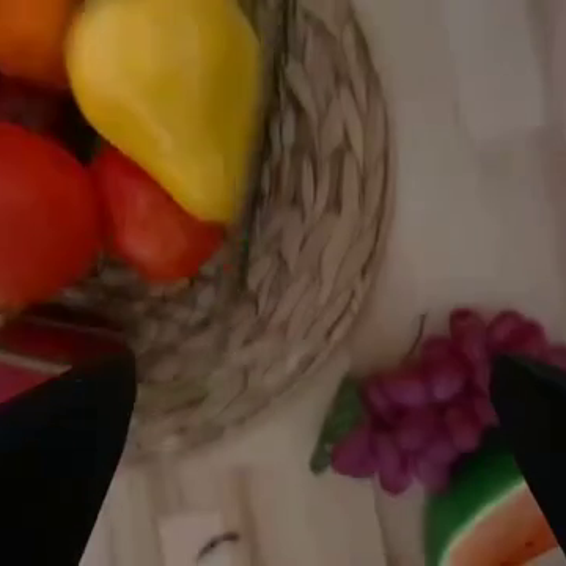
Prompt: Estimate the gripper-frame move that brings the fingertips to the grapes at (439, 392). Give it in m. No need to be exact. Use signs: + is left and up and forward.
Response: -0.07, -0.08, 0.12

